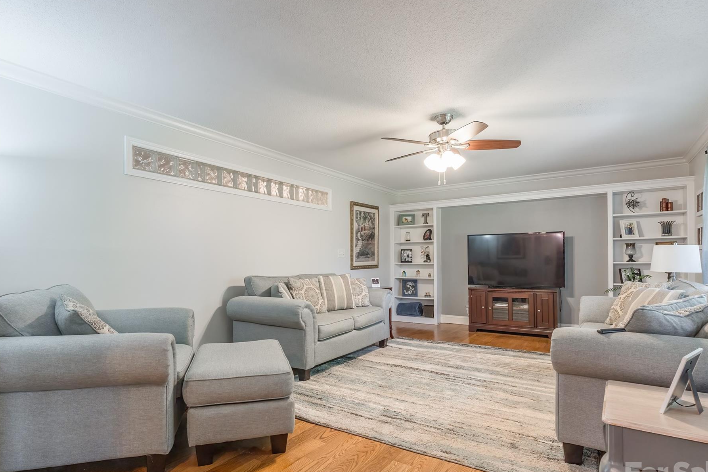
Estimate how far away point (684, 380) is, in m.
1.250
